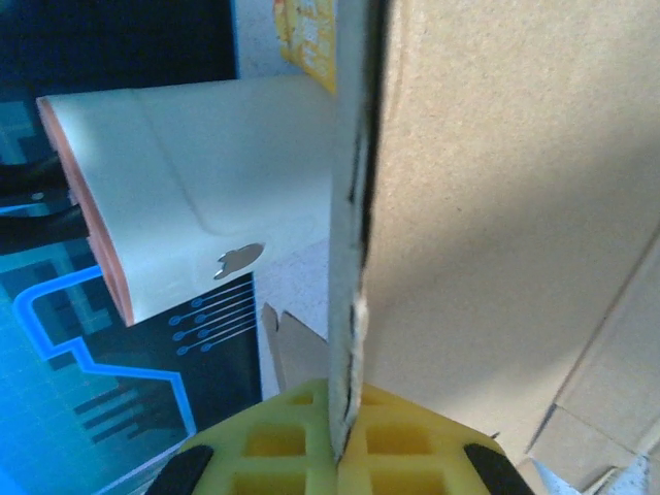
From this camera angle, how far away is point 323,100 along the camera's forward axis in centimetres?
31.7

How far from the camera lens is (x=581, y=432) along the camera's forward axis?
25.3cm

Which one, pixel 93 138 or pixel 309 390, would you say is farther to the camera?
pixel 93 138

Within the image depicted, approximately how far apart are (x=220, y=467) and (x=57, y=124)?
0.24 meters

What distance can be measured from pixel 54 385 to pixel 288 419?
0.63 meters

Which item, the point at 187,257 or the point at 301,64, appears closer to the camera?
the point at 187,257

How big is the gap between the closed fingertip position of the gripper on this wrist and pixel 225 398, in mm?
799

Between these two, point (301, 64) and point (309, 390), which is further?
point (301, 64)

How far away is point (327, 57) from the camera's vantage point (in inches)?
11.06

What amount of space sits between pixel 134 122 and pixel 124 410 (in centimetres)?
58.4

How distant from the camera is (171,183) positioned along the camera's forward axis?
0.23 meters

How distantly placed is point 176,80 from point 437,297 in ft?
1.41

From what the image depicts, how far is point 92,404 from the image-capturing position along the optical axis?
24.09 inches

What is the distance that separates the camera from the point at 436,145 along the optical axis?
0.285 ft

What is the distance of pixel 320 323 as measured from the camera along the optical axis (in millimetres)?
502

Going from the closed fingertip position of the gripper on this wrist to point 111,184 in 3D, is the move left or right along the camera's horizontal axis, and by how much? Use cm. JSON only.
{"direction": "left", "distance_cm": 12.1}

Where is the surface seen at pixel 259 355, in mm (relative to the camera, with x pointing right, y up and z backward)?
(-144, -207, -807)

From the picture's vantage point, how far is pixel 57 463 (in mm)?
632

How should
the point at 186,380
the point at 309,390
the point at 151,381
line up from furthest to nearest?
1. the point at 186,380
2. the point at 151,381
3. the point at 309,390

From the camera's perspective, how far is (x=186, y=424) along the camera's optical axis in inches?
30.78

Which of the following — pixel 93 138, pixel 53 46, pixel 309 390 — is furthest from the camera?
pixel 53 46

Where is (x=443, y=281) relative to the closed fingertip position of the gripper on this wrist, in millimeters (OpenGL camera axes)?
(31, 26, -23)

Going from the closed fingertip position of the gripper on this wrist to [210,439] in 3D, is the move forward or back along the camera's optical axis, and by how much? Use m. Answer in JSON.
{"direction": "back", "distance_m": 0.028}

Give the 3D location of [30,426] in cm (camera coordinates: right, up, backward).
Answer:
(-42.5, -24.7, -56.4)

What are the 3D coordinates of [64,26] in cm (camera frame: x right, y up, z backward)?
(-24.0, 20.3, -36.0)

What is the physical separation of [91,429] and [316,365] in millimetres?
394

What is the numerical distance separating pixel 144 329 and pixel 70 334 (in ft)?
0.32
